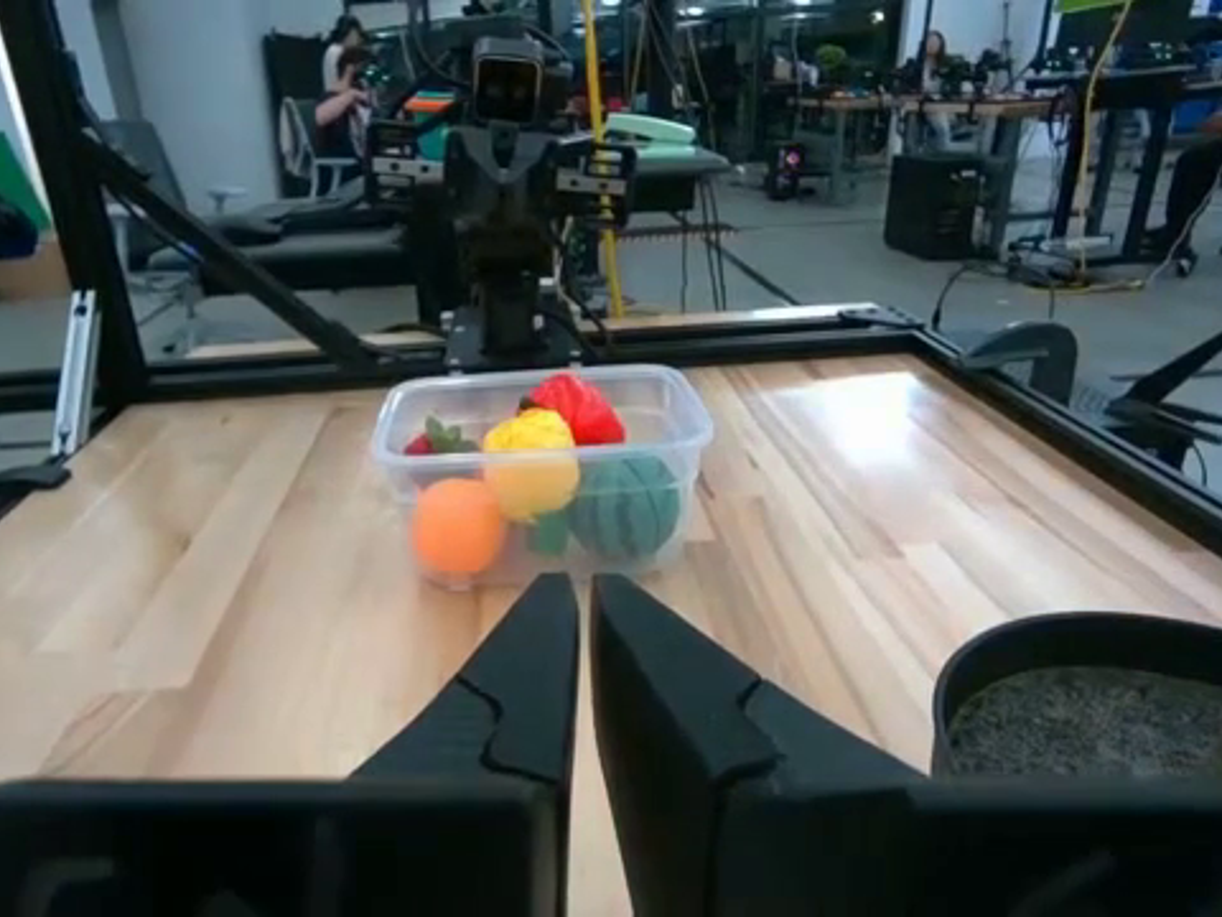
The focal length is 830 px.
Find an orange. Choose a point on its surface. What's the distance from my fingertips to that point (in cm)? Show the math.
Where the fingertips would meet: pixel (595, 606), depth ≈ 10.9 cm
Orange: pixel (459, 526), depth ≈ 41.8 cm
Forward = object depth - fingertip depth = 41.8 - 10.9 = 30.9 cm
Right of the fingertips ≈ -3.9 cm
Down from the fingertips ≈ 1.2 cm
Distance = √(forward² + right² + down²) = √(30.9² + (-3.9)² + 1.2²) = 31.2 cm
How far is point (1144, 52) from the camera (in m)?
3.909
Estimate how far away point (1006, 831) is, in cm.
3.6
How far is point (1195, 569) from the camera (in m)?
0.420
